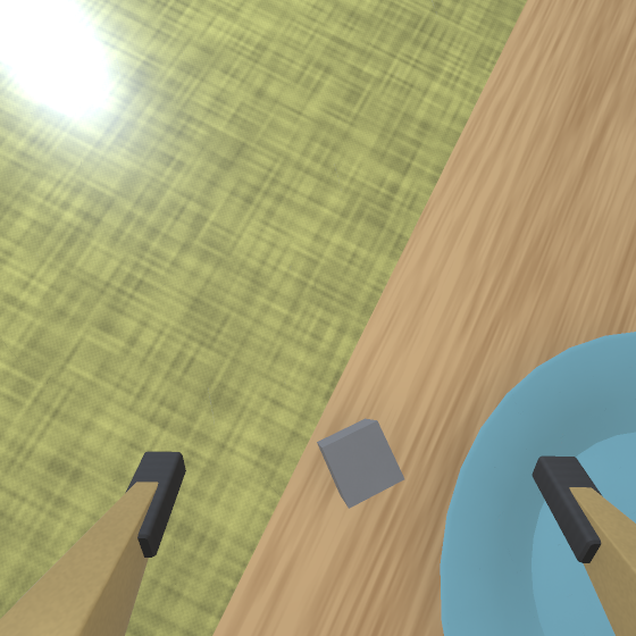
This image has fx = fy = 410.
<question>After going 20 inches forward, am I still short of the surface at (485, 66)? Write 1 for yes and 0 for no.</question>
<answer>0</answer>
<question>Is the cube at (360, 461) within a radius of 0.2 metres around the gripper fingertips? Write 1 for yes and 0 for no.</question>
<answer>1</answer>
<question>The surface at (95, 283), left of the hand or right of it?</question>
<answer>Left.</answer>
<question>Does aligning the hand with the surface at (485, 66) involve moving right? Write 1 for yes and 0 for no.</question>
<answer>1</answer>
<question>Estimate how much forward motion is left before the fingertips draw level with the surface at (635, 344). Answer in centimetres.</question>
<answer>~11.9 centimetres.</answer>
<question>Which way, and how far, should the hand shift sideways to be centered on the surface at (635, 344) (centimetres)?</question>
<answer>Right: 16.4 centimetres.</answer>
